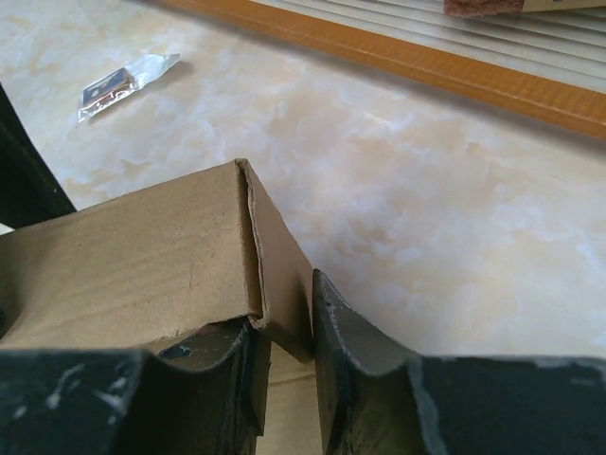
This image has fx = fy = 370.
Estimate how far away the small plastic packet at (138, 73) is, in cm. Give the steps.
Real size ≈ 8.7 cm
Edge pixels: (81, 106), (174, 54)
Size in the image = sqrt((174 - 81)^2 + (106 - 54)^2) = 107 px
Distance = focal length * real size / size in the image = 370 * 8.7 / 107 = 30.1 cm
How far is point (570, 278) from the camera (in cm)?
15.7
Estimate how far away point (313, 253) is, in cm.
19.2
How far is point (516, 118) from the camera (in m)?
0.20
